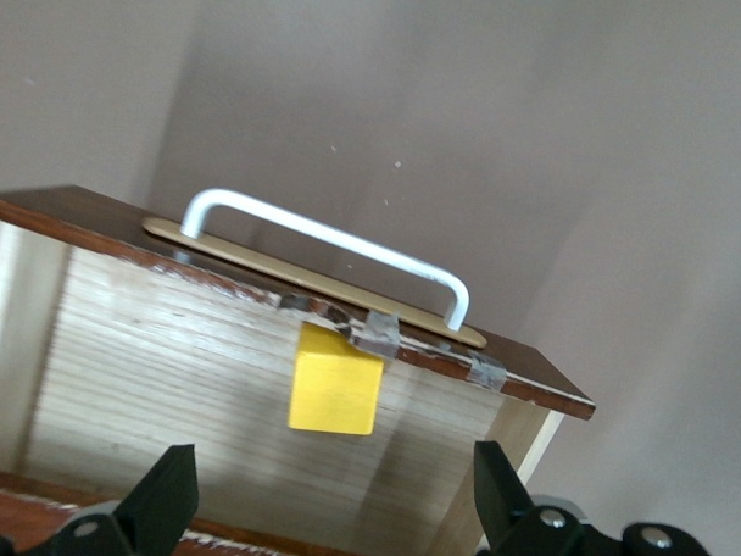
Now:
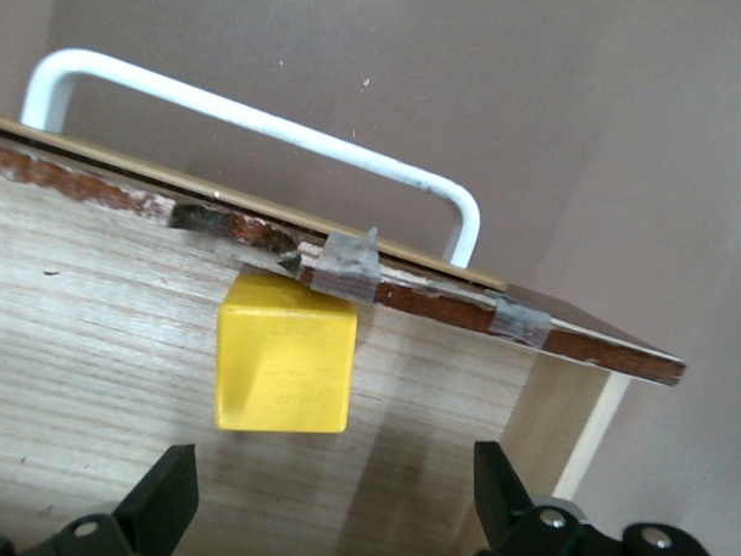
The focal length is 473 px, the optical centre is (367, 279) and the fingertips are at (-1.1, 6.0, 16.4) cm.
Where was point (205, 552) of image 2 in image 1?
[266, 511]
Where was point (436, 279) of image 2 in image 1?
[435, 344]
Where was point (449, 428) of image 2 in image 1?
[444, 434]
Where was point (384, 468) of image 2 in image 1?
[395, 460]
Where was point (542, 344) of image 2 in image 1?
[500, 389]
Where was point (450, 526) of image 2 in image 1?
[442, 505]
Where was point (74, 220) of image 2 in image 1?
[203, 288]
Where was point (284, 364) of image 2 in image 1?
[335, 390]
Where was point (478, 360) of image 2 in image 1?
[467, 388]
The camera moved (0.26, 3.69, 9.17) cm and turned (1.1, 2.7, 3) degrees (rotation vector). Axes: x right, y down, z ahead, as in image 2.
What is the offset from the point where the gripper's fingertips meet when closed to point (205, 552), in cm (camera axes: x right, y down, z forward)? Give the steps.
Same point in image 1: (266, 511)
Lens distortion: small
With the camera's turn undone = (266, 511) rotated by (-1.1, -2.7, -3) degrees = (254, 531)
Parallax in x = 254 - 205 = 49 px
Pixels from centre = 254 - 367 = -113 px
Depth = (focal length * move right - pixels from centre * move ahead) / parallax = (473 * 0.26 - (-113) * 9.17) / 49 = (122.98 - (-1036.21)) / 49 = 1159.19 / 49 = 23.7 cm
Right of the camera = (x - centre x) * depth / focal length = (205 - 367) * 23.7 / 473 = -8.1 cm
Down from the camera = (y - centre y) * depth / focal length = (552 - 279) * 23.7 / 473 = 13.7 cm
From the fingertips = (right, down, depth) - fingertips = (-8.1, 13.7, 23.7) - (-1.1, 6.0, 16.4) = (-7.0, 7.7, 7.3) cm
Between the fingers? no
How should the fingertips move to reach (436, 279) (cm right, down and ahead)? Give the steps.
Same point in image 1: (435, 344)
Lens distortion: small
With the camera's turn undone = (435, 344) rotated by (-1.1, -2.7, -3) degrees = (416, 350)
Parallax in y = 350 - 279 = 71 px
Pixels from centre = 350 - 279 = 71 px
Depth = (focal length * move down - pixels from centre * move ahead) / parallax = (473 * 3.69 - 71 * 9.17) / 71 = (1745.37 - 651.07) / 71 = 1094.3 / 71 = 15.4 cm
Right of the camera = (x - centre x) * depth / focal length = (436 - 367) * 15.4 / 473 = 2.2 cm
Down from the camera = (y - centre y) * depth / focal length = (279 - 279) * 15.4 / 473 = 0.0 cm
From the fingertips = (right, down, depth) - fingertips = (2.2, 0.0, 15.4) - (-1.1, 6.0, 16.4) = (3.3, -6.0, -1.0) cm
Between the fingers? no
